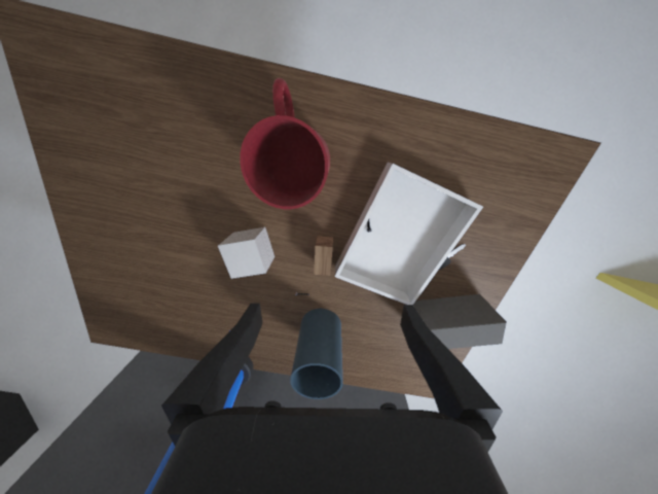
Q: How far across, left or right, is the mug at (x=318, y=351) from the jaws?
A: That's 19 mm to the left.
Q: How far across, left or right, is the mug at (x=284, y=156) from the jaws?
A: That's 65 mm to the left.
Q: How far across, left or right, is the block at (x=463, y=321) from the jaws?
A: That's 196 mm to the right.
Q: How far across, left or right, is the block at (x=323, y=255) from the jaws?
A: That's 12 mm to the left.
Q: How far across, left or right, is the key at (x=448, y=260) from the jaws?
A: That's 186 mm to the right.
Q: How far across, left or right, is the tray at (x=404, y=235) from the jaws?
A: That's 110 mm to the right.
